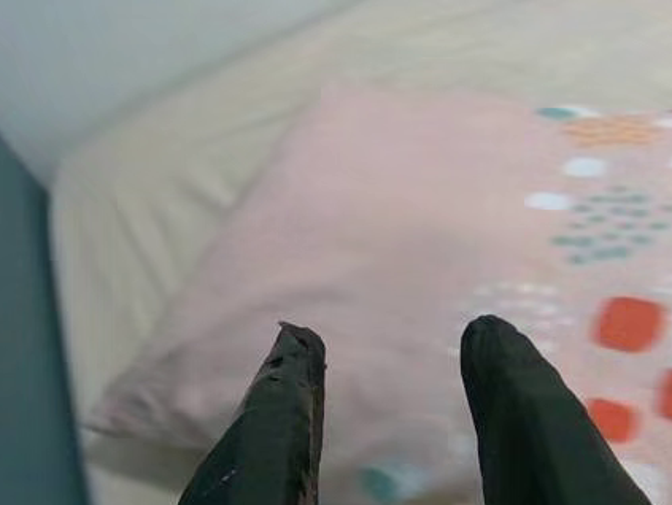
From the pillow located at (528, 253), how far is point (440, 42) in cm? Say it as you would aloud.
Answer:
fifty-four centimetres
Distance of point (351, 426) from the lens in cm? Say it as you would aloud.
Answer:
thirty-seven centimetres
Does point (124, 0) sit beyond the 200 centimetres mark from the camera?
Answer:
no
